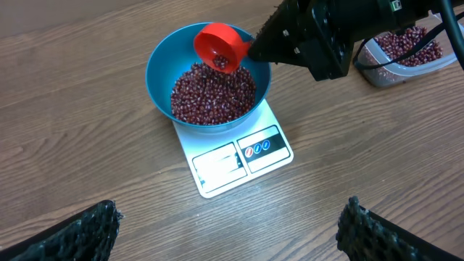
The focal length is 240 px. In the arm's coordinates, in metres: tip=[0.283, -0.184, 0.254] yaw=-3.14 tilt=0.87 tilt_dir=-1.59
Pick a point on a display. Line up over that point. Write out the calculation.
Display: at (217, 164)
Where the gripper would land: (227, 229)
Gap right in the image ≈ -0.018 m
Gap up in the image ≈ 0.089 m
Image right, in the arm's axes = (cos(yaw), sin(yaw)) = (cos(-3.14), sin(-3.14)) = (-1.000, -0.002)
Image up, in the arm's axes = (-sin(yaw), cos(yaw)) = (0.002, -1.000)
Move = gap right × image right + gap up × image up = -0.018 × (-1.000, -0.002) + 0.089 × (0.002, -1.000) = (0.018, -0.089) m
Goal = tip + move = (0.283, -0.184) + (0.018, -0.089) = (0.301, -0.273) m
Length of the move = √(0.018² + (-0.089)²) = 0.091 m
Lined up already (within 0.02 m)? 0.091 ≥ 0.02, so no
